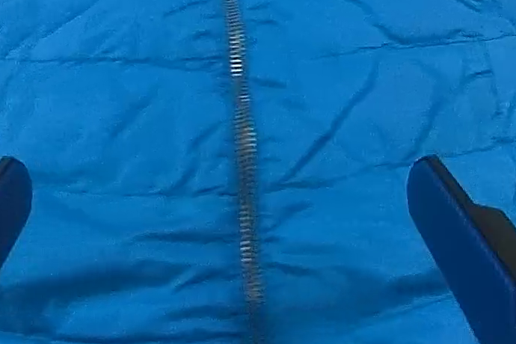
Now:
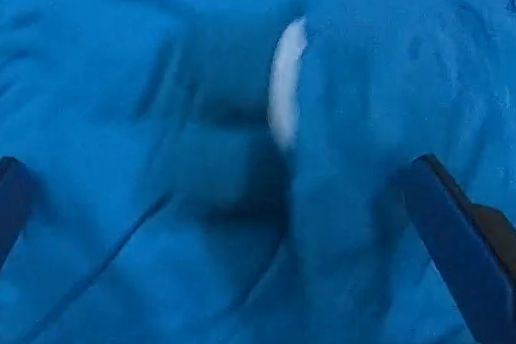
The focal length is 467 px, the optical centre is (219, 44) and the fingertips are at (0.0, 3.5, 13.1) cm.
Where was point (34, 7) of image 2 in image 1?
[264, 0]
